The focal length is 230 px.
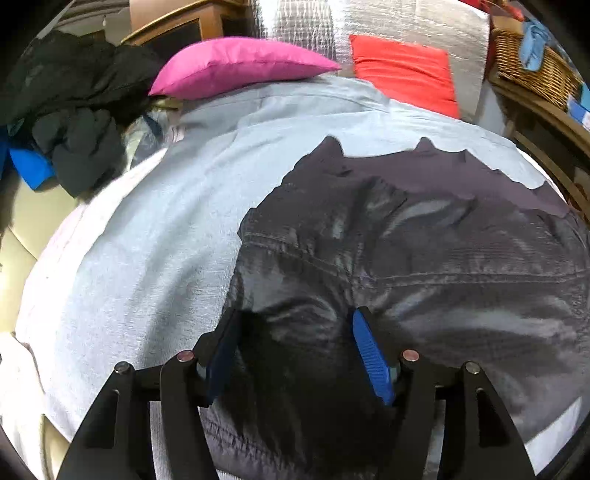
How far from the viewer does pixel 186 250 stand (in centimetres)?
20.5

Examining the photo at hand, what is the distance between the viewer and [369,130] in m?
0.358

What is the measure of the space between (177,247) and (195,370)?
171 mm

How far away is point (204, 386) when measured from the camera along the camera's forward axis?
6.5cm

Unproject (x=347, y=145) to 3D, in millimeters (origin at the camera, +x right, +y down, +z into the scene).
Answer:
(83, -171, 319)

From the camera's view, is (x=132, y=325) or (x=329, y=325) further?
(x=132, y=325)

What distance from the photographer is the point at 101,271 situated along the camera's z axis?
0.681ft

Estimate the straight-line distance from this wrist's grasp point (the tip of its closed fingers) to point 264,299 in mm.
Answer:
19

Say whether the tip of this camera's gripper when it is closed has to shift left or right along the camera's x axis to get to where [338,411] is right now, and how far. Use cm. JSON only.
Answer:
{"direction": "right", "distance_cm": 2.3}

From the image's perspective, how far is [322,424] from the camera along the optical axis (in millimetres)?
92

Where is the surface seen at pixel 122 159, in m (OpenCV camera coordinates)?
(-0.310, -0.173, 0.297)

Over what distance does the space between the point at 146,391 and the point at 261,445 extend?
67 mm

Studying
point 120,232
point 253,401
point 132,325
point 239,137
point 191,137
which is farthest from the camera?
point 191,137

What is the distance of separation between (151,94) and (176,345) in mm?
423

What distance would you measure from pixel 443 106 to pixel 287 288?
790 millimetres

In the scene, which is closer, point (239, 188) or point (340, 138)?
point (239, 188)

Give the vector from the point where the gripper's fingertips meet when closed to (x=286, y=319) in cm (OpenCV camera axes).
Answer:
(-0.4, 0.2, -0.4)

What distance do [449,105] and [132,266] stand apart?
0.901 m

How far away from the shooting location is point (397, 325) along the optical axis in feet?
0.401

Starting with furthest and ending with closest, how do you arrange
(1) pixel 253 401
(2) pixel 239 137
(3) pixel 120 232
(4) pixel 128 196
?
(2) pixel 239 137 → (4) pixel 128 196 → (3) pixel 120 232 → (1) pixel 253 401

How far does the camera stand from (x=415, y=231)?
150 millimetres

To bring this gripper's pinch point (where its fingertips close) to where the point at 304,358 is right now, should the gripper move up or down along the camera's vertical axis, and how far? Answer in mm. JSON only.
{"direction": "down", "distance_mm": 21}

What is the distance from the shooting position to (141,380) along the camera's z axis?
6.2cm

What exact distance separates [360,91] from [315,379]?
56.0 centimetres

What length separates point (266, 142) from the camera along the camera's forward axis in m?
0.339

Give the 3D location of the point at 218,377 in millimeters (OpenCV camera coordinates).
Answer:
(-29, 46, 74)
